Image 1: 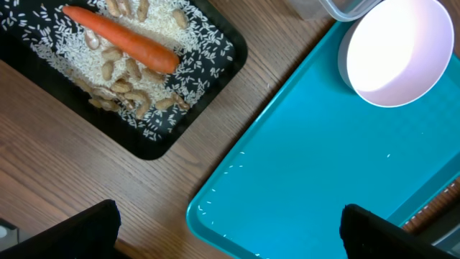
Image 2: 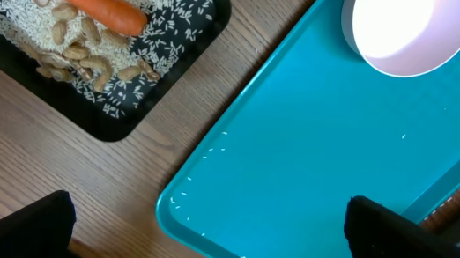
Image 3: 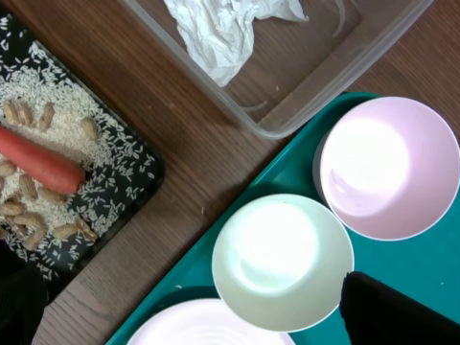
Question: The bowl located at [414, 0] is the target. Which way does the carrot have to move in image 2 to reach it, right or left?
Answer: Right

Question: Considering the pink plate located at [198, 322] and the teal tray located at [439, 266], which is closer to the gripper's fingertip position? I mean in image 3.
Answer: The pink plate

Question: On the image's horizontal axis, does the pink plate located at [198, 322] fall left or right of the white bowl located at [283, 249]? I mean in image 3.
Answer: Left

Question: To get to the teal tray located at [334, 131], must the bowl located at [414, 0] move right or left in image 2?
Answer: Left

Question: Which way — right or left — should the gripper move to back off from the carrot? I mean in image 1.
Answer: Right

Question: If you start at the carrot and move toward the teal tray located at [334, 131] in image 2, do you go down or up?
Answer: Down

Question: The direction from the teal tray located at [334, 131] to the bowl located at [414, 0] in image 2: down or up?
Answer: Up

